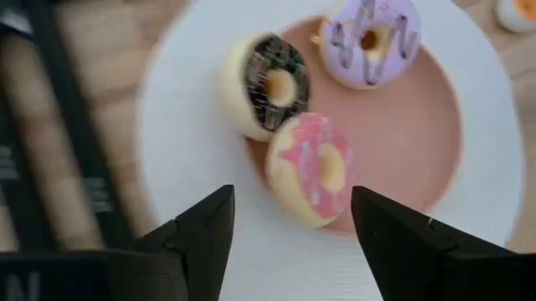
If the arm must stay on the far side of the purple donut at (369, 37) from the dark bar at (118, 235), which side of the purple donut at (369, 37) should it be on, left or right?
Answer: right
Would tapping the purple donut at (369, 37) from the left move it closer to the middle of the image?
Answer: no
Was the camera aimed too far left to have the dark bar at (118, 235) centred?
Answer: no
